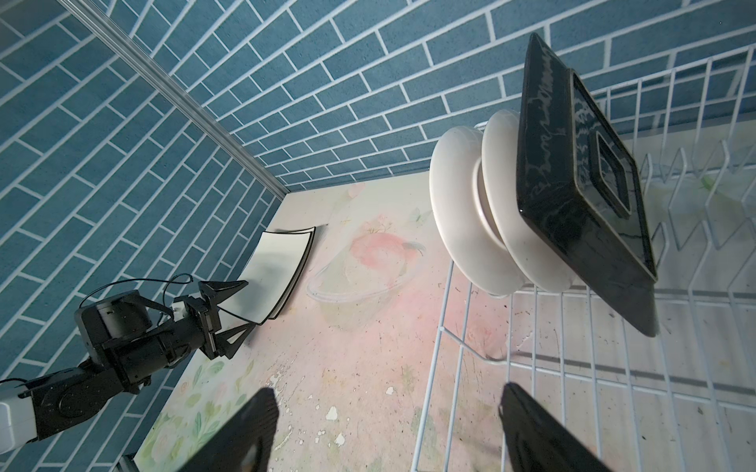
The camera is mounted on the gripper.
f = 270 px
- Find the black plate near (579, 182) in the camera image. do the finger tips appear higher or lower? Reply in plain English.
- The finger tips are lower in the camera image.
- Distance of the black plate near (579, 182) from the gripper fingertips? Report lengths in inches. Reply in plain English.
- Distance from the claw tips to the black plate near (579, 182) is estimated at 7.6 in.
